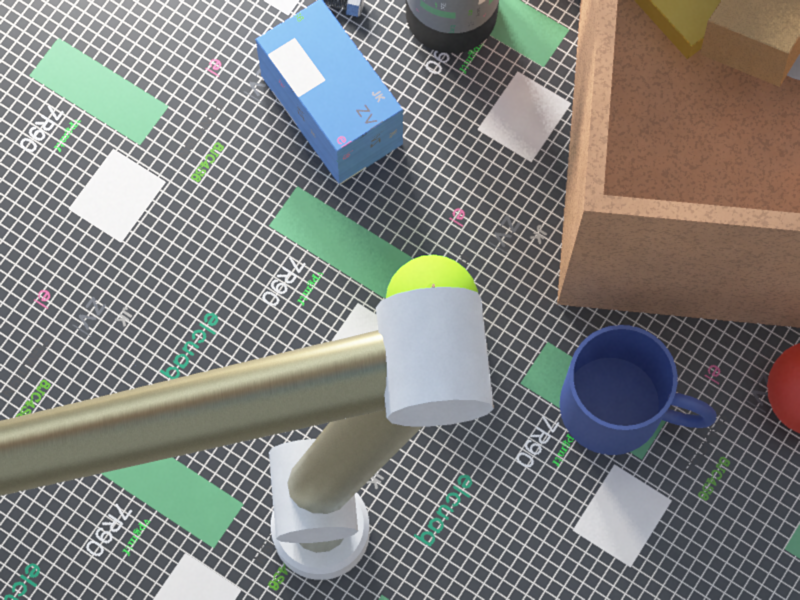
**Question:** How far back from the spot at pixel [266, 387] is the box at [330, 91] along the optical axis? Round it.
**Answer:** 0.5 meters

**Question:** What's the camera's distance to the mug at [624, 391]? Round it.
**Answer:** 1.5 meters

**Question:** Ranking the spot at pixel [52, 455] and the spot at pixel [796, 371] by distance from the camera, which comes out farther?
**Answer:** the spot at pixel [796, 371]

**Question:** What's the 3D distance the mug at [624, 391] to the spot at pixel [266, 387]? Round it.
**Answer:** 0.5 meters

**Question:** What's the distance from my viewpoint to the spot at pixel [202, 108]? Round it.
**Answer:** 1.6 meters

